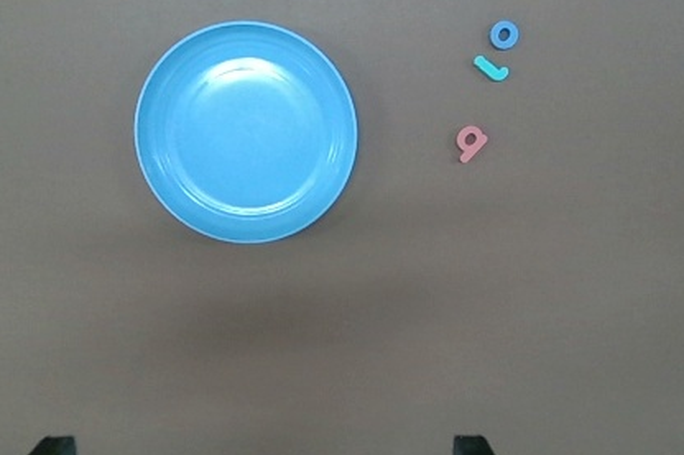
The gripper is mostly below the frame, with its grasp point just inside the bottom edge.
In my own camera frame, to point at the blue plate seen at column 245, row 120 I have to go up.
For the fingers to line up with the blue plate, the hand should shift 4.7 centimetres left.
